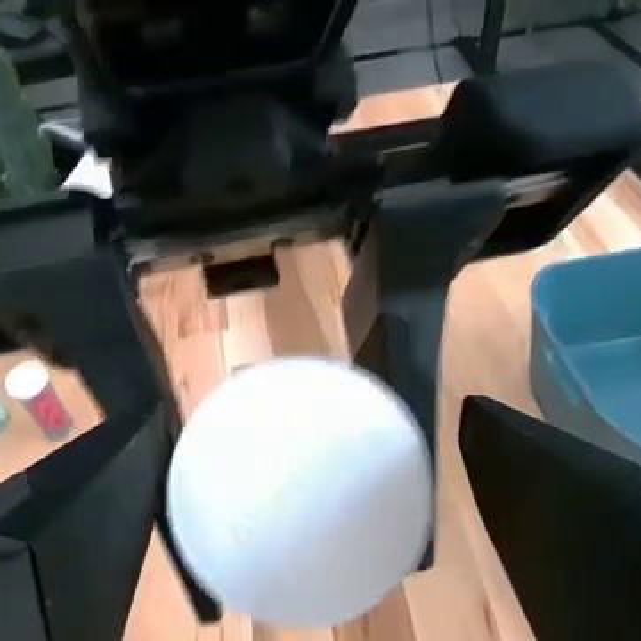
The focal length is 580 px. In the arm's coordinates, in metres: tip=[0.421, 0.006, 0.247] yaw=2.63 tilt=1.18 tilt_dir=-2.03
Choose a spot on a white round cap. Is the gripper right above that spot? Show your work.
White round cap: pixel (300, 478)
Spot straight below the gripper: (321, 418)
Gap right in the image ≈ -0.004 m
Gap up in the image ≈ -0.011 m
Image right, in the arm's axes = (cos(yaw), sin(yaw)) = (cos(2.63), sin(2.63)) = (-0.872, 0.490)
Image up, in the arm's axes = (-sin(yaw), cos(yaw)) = (-0.490, -0.872)
Move = gap right * image right + gap up * image up = -0.004 * (-0.872, 0.490) + (-0.011) * (-0.490, -0.872) = (0.009, 0.008) m
Goal = tip + move = (0.421, 0.006) + (0.009, 0.008) = (0.430, 0.014) m
Length of the move = sqrt(0.009^2 + 0.008^2) = 0.012 m
Lined up (within 0.02 m)? 0.012 < 0.02, so yes
